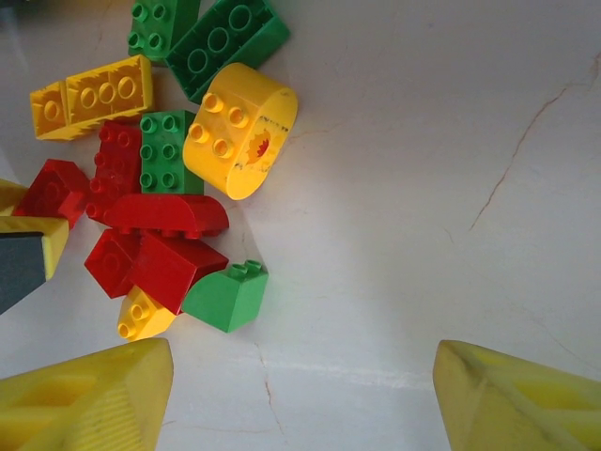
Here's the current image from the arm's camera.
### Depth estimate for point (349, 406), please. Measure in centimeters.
19.9

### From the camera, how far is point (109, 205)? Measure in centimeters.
22.7

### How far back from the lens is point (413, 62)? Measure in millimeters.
179

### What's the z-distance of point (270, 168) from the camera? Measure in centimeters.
20.9

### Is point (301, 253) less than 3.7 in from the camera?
no

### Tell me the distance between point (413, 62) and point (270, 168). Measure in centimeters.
9.1

